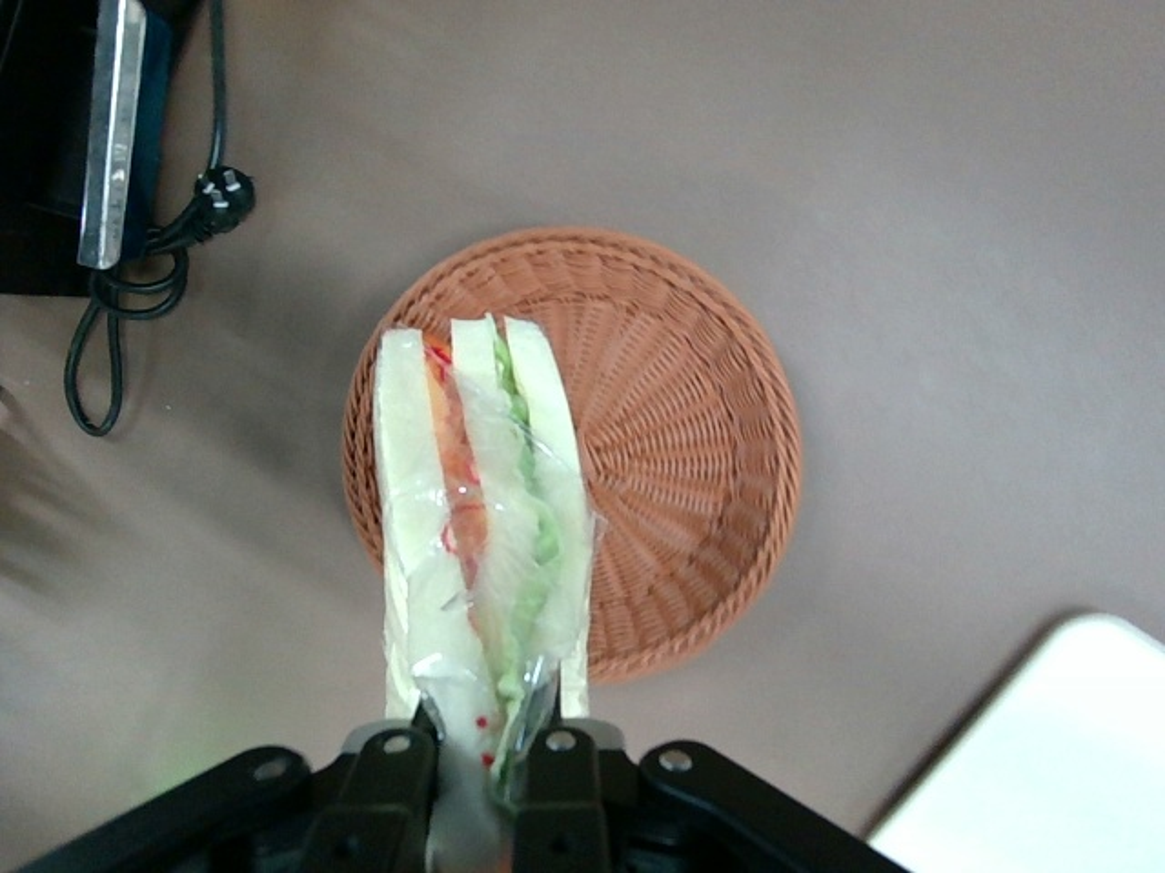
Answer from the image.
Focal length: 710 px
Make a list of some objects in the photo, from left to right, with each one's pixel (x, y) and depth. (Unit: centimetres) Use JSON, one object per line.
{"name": "black power cable", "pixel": [224, 195], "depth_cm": 47.2}
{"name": "brown wicker basket", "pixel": [683, 410], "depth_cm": 47.1}

